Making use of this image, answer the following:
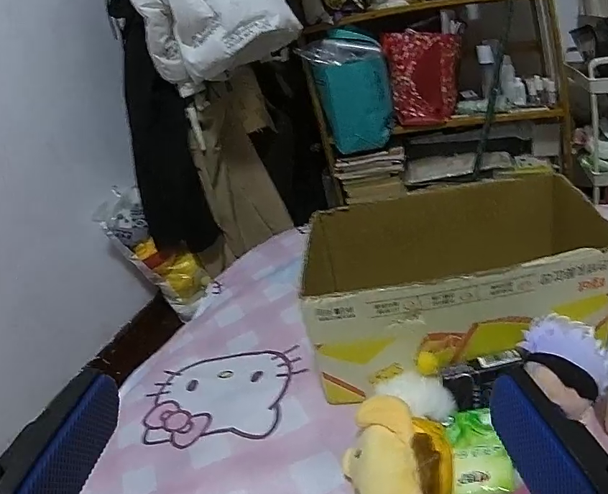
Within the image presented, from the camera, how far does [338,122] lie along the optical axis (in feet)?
3.759

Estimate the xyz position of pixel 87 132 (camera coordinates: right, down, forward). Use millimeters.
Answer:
(-630, -331, 1151)

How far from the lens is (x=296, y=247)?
666mm

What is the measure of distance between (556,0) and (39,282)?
1.700m

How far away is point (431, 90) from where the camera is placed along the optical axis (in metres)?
1.077

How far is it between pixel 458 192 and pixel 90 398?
0.376m

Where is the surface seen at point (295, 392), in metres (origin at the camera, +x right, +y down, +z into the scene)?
(-0.008, 0.127, 0.376)

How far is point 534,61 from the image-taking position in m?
1.139

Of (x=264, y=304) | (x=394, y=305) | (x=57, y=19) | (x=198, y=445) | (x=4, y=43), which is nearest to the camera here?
(x=394, y=305)

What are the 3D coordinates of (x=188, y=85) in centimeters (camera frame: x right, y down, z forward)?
(-28.9, -40.5, 103.5)

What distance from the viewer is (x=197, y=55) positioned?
87.4cm

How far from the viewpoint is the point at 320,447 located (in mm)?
316

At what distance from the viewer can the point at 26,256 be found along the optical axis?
0.991 m

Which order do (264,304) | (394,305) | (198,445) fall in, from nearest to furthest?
(394,305)
(198,445)
(264,304)

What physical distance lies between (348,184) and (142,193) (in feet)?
1.875

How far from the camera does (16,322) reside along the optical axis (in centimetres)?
95.7

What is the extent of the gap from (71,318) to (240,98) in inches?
30.70

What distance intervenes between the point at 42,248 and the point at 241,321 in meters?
0.809

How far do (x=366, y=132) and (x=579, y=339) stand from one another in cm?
95.3

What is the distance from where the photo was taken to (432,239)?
42.3cm

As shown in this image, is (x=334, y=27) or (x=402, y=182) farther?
(x=402, y=182)

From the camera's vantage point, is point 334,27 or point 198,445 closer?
point 198,445

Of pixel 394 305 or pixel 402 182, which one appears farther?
pixel 402 182
